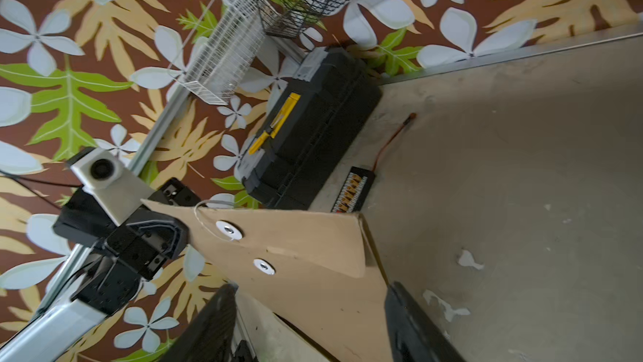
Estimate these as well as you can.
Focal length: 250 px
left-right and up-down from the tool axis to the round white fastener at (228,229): left: 0.068m; down: 0.054m
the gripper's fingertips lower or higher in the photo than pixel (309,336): higher
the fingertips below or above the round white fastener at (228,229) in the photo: below
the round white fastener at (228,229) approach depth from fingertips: 0.094m
